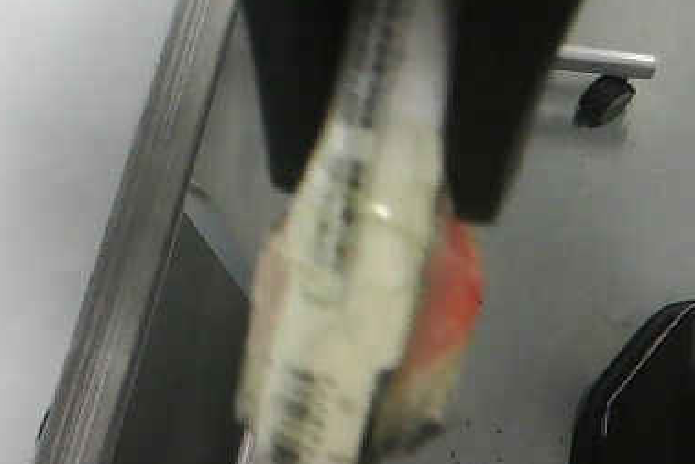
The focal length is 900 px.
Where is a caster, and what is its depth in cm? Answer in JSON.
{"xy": [607, 96], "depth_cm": 110.3}
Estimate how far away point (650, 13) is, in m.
1.169
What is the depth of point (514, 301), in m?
1.094
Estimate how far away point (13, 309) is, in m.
0.244
